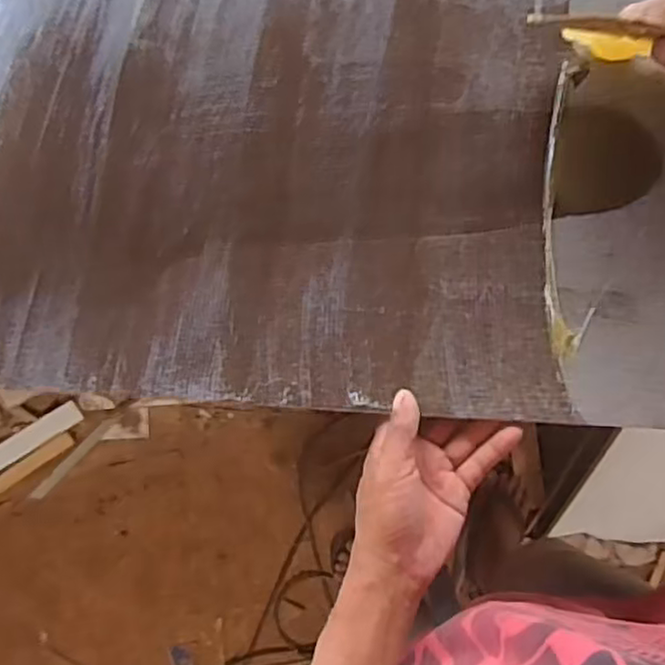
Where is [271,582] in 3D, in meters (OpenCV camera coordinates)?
(-0.118, 0.489, 1.283)

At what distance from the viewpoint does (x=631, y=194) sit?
0.478 metres

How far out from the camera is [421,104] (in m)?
0.501

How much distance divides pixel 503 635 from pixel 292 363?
217 millimetres

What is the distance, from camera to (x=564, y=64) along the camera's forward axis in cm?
49.8

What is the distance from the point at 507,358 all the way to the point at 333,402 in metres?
0.119

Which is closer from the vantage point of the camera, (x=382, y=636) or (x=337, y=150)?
(x=382, y=636)

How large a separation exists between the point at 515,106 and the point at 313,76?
0.143m

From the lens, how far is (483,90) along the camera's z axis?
19.70 inches

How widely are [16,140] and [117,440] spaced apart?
0.896m

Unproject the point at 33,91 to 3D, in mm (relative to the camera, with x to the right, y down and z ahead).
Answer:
(-214, -169, 518)

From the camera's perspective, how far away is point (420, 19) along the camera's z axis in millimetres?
508

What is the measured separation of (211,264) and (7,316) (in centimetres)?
14.8

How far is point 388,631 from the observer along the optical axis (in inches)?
15.73

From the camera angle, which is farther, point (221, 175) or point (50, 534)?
point (50, 534)

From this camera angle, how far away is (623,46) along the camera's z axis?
0.487 meters

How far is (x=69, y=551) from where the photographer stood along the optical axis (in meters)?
1.262

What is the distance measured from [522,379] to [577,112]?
189 mm

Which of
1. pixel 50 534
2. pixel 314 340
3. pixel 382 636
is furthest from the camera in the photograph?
pixel 50 534

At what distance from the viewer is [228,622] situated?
1.253m

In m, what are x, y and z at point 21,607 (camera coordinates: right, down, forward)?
(-0.587, 0.523, 1.244)

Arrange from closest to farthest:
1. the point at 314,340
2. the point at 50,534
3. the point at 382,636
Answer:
the point at 382,636, the point at 314,340, the point at 50,534

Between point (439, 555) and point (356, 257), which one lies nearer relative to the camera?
point (439, 555)
